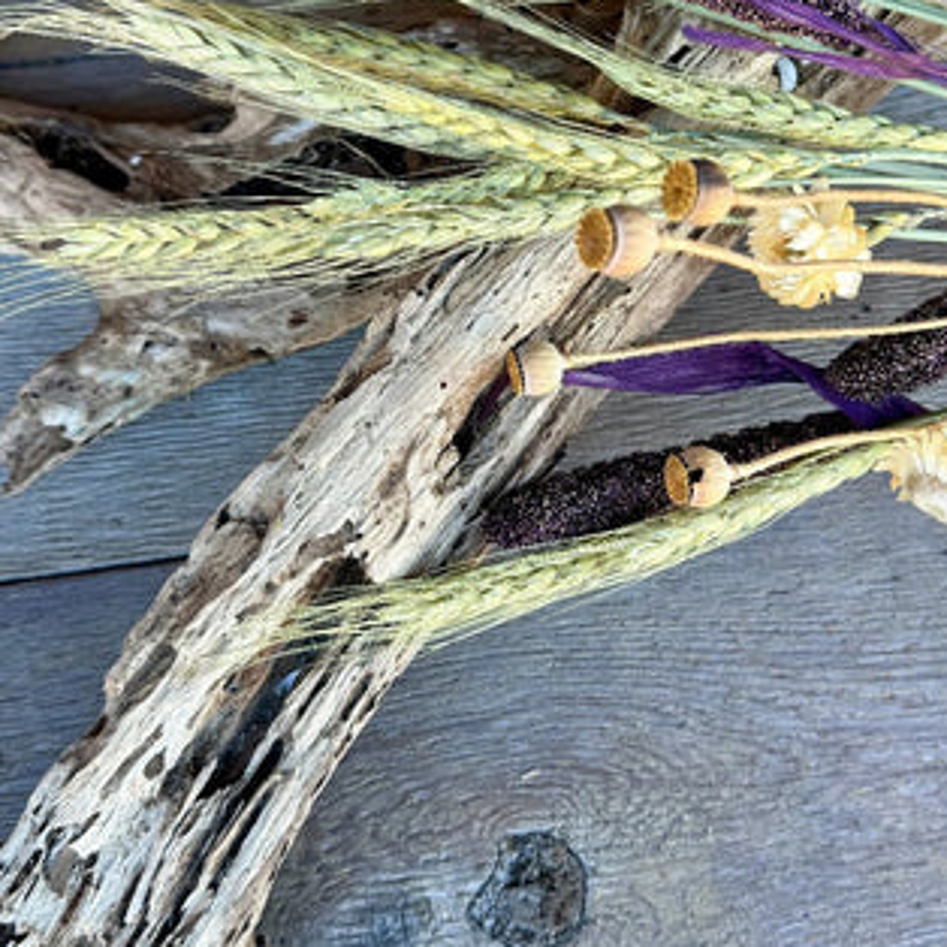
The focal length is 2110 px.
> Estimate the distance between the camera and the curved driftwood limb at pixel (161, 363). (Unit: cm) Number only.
50.2
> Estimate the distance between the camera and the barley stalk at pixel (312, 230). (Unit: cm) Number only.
40.7
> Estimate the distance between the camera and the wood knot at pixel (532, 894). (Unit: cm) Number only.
52.1
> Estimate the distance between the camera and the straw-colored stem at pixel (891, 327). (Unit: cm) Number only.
40.6
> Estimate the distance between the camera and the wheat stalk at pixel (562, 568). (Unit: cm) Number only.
43.1
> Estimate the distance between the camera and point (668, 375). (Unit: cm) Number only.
44.3
